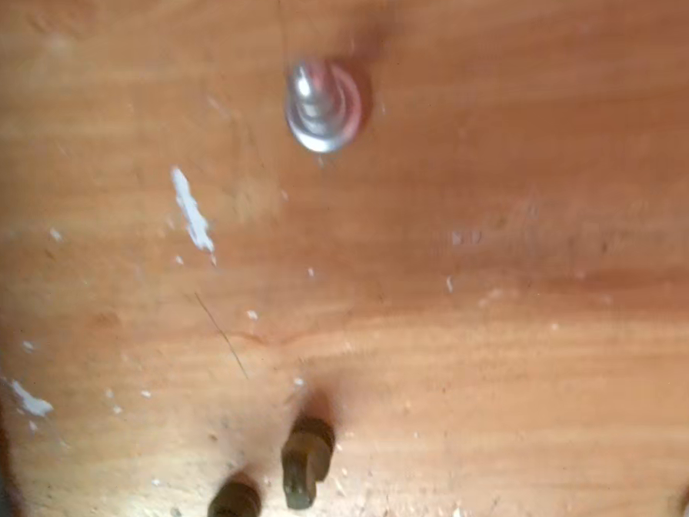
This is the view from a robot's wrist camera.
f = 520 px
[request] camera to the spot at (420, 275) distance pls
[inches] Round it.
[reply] 7 inches
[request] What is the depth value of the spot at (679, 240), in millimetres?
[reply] 168 millimetres
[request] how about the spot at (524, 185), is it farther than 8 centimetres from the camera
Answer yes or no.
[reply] yes
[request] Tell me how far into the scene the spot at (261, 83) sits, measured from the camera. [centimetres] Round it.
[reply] 18 centimetres
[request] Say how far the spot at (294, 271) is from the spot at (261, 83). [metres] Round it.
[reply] 0.06 metres
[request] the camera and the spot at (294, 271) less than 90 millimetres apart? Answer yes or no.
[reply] no
